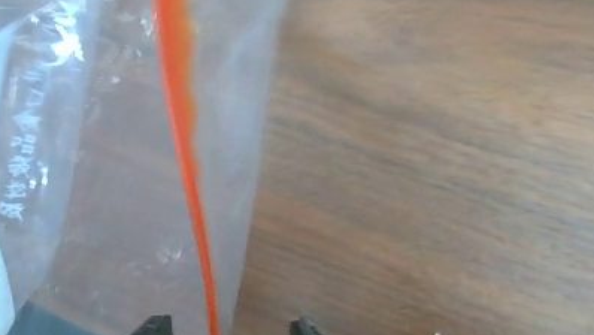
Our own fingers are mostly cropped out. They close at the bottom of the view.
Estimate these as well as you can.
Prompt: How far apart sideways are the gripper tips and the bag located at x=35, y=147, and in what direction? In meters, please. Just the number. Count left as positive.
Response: 0.109

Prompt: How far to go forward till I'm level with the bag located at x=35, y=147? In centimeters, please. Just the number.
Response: 17.2

